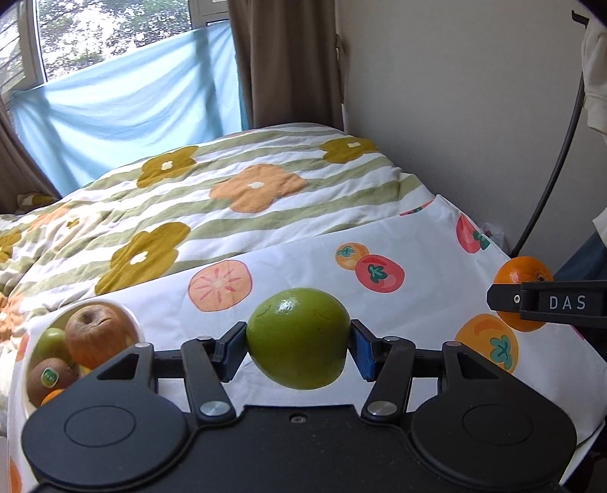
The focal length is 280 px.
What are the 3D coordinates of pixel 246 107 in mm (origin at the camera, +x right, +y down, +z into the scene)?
(-269, -816, 1297)

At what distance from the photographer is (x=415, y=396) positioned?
0.218 metres

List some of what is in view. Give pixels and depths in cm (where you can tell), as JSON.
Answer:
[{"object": "green apple", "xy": [298, 338], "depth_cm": 12.1}, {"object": "fruit-print cloth", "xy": [417, 243], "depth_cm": 36.7}, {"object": "black cable", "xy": [563, 154]}, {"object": "flowered quilt", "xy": [228, 182], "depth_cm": 87.3}, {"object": "wall", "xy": [455, 95], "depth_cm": 67.4}, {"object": "blue cloth", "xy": [114, 99], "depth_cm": 103.4}]

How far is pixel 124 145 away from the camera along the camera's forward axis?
1.212 meters

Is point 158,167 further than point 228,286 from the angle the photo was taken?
Yes

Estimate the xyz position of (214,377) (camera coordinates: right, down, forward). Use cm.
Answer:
(-2.5, 3.4, 7.8)

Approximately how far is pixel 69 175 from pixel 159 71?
0.766 metres

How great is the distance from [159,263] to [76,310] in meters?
0.349

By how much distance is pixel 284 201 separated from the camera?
30.88 inches

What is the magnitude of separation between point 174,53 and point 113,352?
4.786 feet

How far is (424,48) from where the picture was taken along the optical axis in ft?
2.231

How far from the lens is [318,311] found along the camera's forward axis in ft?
0.416

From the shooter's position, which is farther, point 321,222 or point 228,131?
point 228,131

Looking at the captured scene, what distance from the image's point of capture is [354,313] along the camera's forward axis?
29.5 centimetres

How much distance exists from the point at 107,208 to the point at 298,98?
1.052 meters

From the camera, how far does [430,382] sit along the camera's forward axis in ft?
0.746

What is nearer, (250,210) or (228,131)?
(250,210)

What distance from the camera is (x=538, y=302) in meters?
0.102
